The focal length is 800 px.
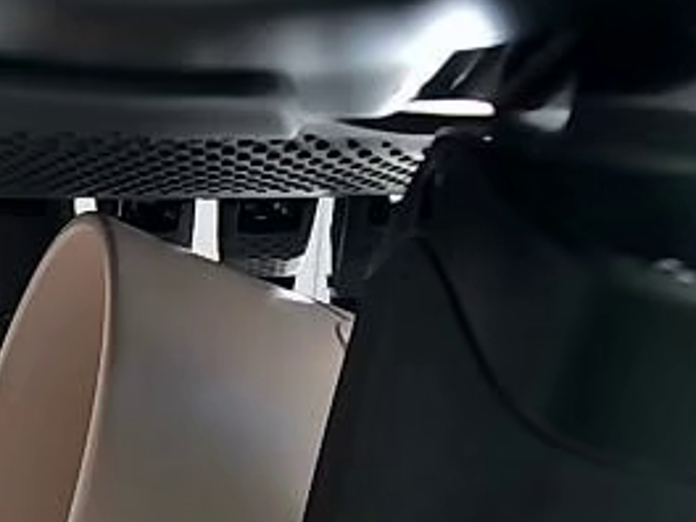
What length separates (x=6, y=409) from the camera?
0.136 meters

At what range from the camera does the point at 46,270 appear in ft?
0.397

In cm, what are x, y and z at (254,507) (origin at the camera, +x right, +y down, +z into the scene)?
(-1.1, 3.0, 9.3)

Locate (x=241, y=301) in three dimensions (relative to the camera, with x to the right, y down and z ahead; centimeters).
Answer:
(-1.4, 0.5, 10.5)

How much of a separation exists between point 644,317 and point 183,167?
5.8cm

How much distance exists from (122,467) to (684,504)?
0.056 metres

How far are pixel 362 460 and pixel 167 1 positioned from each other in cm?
4.0

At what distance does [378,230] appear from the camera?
13.2 cm

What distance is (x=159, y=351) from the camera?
0.092 meters

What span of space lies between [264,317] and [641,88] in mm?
58

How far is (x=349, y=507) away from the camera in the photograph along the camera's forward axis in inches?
2.77

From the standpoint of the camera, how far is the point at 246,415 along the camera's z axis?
0.314 feet

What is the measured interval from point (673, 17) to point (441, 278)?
0.022 metres

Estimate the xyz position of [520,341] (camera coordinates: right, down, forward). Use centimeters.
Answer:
(1.2, 0.6, 6.0)

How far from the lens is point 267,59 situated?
2.27 inches

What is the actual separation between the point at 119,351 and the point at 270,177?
0.099 feet

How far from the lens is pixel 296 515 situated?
0.095 metres

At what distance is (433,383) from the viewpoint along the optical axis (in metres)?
0.064
